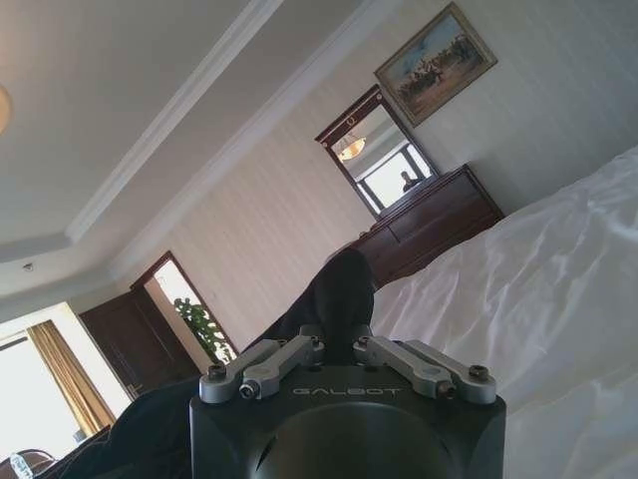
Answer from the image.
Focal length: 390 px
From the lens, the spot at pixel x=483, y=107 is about 3.15 metres away.
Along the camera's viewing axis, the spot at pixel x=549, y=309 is 0.61 metres out.
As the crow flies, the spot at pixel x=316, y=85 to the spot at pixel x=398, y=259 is 1.80 metres.
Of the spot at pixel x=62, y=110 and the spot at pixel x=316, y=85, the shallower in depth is the spot at pixel x=62, y=110.
